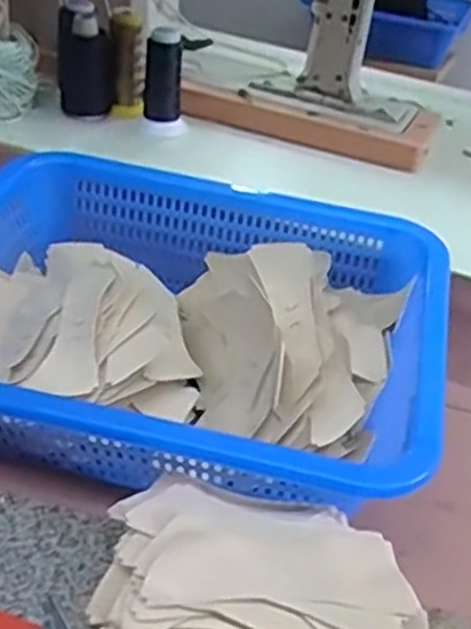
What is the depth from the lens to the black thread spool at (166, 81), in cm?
92.4
